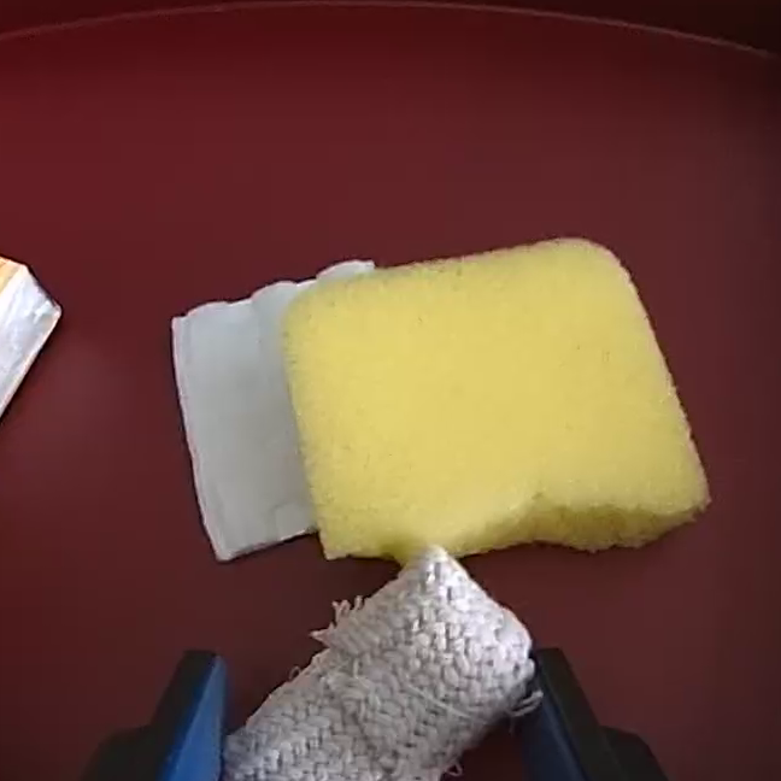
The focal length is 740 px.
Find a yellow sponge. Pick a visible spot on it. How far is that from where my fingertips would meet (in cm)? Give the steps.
Where the fingertips would meet: pixel (376, 685), depth ≈ 12.9 cm
Yellow sponge: pixel (477, 404), depth ≈ 12.1 cm
Forward = object depth − fingertip depth = 12.1 − 12.9 = -0.8 cm
Right of the fingertips ≈ 1.7 cm
Down from the fingertips ≈ -4.9 cm
Distance = √(forward² + right² + down²) = √((-0.8)² + 1.7² + (-4.9)²) = 5.2 cm
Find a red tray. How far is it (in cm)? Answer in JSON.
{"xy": [170, 116], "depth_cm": 19.5}
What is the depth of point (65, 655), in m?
0.14
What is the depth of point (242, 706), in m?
0.14
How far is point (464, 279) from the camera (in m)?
0.13
